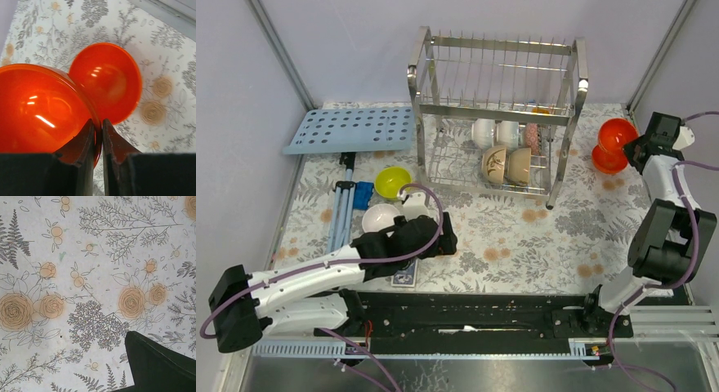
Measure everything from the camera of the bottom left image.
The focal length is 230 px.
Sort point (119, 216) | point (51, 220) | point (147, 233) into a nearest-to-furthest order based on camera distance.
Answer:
1. point (51, 220)
2. point (119, 216)
3. point (147, 233)

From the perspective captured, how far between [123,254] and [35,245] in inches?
4.35

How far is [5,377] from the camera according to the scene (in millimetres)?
227

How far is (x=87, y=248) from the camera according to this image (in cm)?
27.1

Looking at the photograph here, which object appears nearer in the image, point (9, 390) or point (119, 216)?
point (9, 390)

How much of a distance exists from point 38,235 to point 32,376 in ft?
0.503

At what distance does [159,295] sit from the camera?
1.059ft

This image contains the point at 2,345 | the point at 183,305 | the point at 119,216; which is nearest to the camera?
the point at 2,345

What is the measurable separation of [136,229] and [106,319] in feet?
0.395

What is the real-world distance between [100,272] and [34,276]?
8.0cm

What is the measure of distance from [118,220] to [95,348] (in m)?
0.158

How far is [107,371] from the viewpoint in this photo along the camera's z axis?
28.6cm

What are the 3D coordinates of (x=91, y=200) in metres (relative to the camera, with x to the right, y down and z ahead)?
(-0.009, -0.108, 0.273)

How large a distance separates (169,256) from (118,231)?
3.32 inches

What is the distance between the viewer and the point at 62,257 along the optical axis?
0.256 m

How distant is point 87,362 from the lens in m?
0.273

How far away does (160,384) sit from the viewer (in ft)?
0.334

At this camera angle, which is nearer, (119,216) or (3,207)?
(3,207)

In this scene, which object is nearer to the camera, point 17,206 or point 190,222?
point 17,206

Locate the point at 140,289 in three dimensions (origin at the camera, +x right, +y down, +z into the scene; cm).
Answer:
(5.3, -0.6, 30.8)

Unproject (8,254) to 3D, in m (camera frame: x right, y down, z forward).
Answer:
(-0.092, -0.040, 0.228)

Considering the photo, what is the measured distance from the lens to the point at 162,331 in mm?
326

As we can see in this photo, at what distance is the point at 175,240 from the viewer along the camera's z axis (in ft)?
1.097
